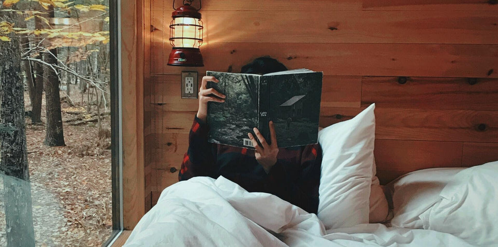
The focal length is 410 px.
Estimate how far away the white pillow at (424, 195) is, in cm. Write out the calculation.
Opposite edges: (391, 225), (466, 168)
True span ≈ 32.6 cm
Span in pixels = √((466 - 391)² + (225 - 168)²) = 94 px
Depth = focal length × true span / span in pixels = 410 × 32.6 / 94 = 142.2 cm
